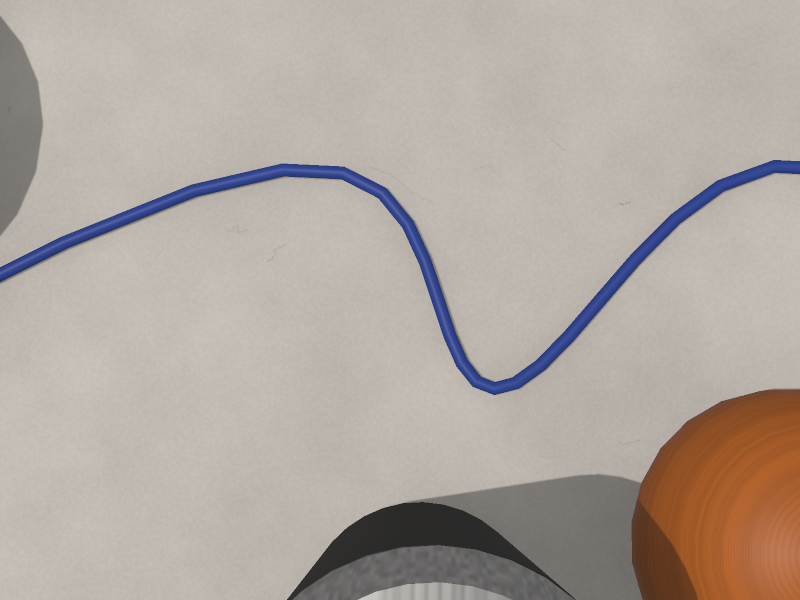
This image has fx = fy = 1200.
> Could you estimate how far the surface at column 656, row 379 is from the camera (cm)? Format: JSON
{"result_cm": 28.1}
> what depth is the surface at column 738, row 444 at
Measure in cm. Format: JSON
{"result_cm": 23.0}
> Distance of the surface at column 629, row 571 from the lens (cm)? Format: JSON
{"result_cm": 27.5}
